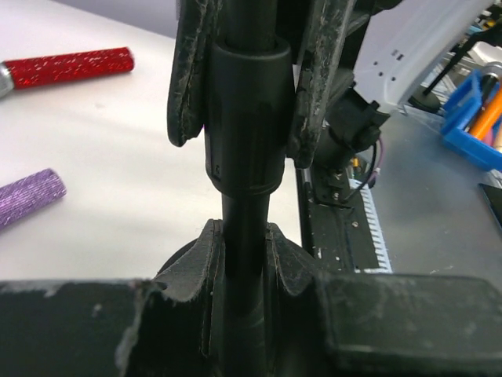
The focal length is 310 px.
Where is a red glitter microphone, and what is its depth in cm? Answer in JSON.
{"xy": [23, 74], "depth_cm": 42.0}
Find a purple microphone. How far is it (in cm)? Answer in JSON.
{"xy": [27, 195], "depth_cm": 32.6}
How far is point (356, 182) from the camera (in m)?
0.551
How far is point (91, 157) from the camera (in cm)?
41.4
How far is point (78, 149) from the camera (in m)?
0.414
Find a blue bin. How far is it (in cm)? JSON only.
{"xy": [463, 106], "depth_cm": 71.2}
